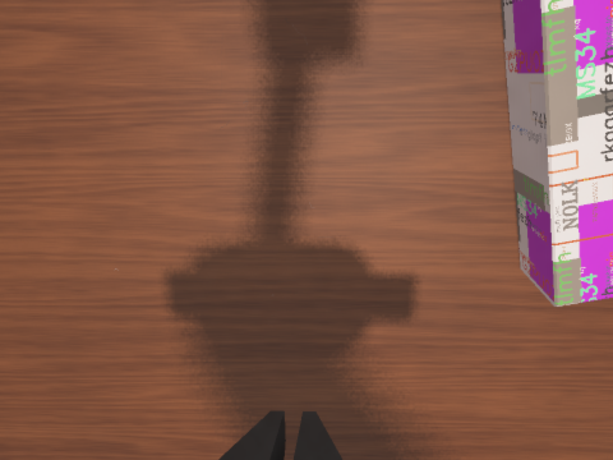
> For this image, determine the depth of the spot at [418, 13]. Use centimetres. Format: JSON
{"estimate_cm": 16.0}
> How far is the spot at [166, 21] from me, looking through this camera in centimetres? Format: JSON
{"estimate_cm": 16.9}
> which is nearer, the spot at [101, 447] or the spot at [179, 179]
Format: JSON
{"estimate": "spot at [179, 179]"}
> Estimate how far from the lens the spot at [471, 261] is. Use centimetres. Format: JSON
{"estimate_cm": 19.2}
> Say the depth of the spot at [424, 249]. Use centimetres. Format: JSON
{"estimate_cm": 19.2}
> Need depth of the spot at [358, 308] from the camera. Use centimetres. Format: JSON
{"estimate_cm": 20.5}
